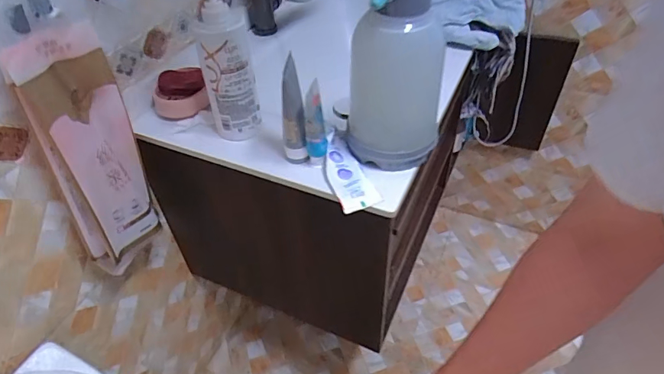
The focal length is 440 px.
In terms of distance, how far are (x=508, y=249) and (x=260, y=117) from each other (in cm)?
109.5

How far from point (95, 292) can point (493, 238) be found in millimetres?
1232

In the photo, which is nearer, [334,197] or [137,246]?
[334,197]

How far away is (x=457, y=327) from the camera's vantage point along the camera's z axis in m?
1.303

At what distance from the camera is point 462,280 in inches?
56.43

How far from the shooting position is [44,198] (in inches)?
25.87

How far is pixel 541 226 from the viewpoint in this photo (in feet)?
4.840

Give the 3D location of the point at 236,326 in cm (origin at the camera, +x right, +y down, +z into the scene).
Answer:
(-29.3, 42.6, 134.1)

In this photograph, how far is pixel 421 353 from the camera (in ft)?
4.070

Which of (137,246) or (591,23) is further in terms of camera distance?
(591,23)

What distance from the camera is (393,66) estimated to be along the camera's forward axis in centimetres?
54.9

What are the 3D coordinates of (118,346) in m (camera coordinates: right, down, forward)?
(-0.444, 0.333, 0.905)

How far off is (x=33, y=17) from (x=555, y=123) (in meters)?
1.209

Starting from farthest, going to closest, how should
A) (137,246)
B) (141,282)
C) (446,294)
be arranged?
(446,294) → (141,282) → (137,246)

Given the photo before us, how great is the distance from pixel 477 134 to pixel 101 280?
40.96 inches

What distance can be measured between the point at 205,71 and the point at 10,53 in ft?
0.754

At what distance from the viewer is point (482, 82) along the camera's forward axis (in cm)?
105.0

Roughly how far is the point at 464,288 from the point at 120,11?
47.60 inches

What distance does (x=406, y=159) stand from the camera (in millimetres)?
625

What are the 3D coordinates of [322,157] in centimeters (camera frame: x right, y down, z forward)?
(-1.4, -4.3, 63.7)

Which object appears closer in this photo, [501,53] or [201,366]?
[501,53]

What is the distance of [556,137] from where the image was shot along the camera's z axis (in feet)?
4.145

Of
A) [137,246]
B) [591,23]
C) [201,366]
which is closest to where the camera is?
[137,246]
